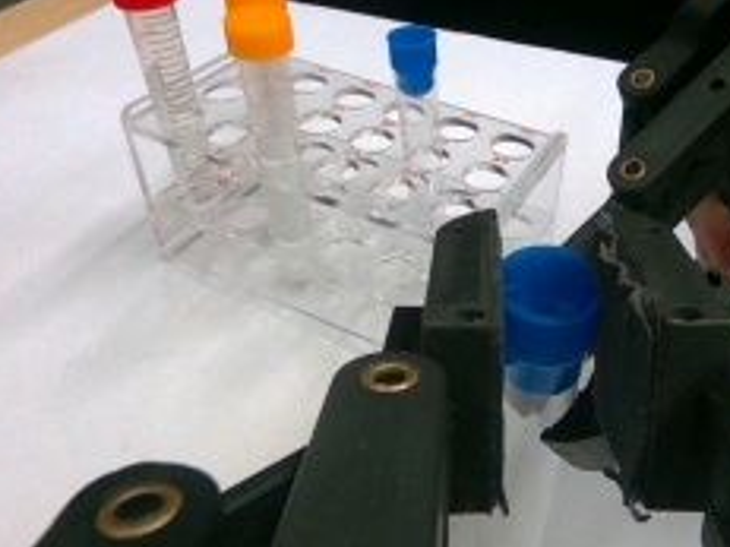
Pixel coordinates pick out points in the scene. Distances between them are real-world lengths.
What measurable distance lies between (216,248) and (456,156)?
0.413 feet

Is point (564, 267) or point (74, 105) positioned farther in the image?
point (74, 105)

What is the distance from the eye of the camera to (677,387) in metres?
0.070

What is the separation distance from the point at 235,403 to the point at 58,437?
0.058 metres

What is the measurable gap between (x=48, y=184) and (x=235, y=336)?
0.149 m

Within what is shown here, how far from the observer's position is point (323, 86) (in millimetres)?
295

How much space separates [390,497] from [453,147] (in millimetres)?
217

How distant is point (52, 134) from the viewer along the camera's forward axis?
1.330 ft

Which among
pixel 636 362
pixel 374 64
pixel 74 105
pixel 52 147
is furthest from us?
pixel 374 64

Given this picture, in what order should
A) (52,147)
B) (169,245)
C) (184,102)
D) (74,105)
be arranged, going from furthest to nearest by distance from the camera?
1. (74,105)
2. (52,147)
3. (169,245)
4. (184,102)

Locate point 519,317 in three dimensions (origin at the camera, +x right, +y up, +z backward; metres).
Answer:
(0.021, -0.006, -0.092)

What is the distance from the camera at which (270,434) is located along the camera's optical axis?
25.4 cm

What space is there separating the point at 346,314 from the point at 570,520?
0.120 meters

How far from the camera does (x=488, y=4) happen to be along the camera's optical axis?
97.4 cm

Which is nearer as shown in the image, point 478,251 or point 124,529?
point 124,529

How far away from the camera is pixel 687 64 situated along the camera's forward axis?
133mm

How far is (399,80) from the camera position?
0.751 feet

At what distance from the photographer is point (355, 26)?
0.502 metres

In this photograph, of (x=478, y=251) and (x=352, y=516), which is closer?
(x=352, y=516)

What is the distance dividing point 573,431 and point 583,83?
38.6 cm

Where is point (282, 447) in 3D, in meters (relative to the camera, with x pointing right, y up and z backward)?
(-0.027, -0.060, -0.249)

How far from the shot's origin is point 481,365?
75 millimetres

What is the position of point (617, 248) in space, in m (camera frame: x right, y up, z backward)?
(0.034, 0.003, -0.087)
